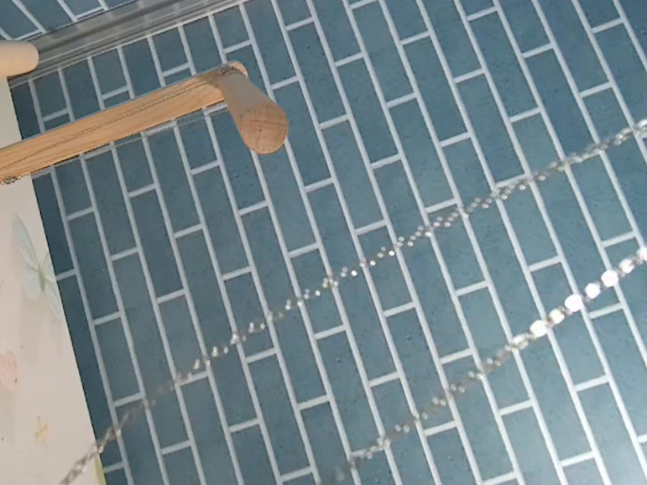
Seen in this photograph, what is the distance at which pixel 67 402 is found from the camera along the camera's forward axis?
53.0 cm

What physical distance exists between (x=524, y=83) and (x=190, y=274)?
1.437 feet

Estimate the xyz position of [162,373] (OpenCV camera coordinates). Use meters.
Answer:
(-0.190, 0.141, 0.644)

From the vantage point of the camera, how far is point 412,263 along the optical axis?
2.199 feet

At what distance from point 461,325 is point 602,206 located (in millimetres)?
199

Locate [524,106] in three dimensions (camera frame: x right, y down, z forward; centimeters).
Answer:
(22.3, -14.8, 68.7)

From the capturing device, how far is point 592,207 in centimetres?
68.6

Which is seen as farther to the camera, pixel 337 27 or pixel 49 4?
pixel 337 27

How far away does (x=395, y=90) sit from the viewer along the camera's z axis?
2.224 feet

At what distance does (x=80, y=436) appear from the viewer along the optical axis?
54.4cm

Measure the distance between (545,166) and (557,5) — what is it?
18.0 centimetres

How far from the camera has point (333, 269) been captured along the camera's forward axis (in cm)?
66.3

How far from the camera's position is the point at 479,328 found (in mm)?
671

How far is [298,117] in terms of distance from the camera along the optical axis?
66.8 centimetres

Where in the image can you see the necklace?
(571,301)

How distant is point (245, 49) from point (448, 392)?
0.433 metres

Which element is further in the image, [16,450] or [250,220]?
[250,220]

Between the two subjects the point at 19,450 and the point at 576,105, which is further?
the point at 576,105
